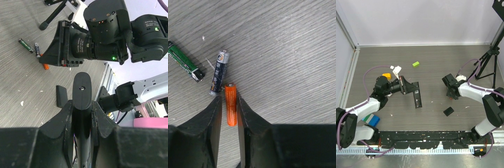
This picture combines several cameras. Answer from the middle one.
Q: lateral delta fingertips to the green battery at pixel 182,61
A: Left: 4.0 cm.
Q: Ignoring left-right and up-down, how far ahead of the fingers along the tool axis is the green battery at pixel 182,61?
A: 1.6 cm.
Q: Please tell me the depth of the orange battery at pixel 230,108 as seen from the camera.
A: 14.8 cm.
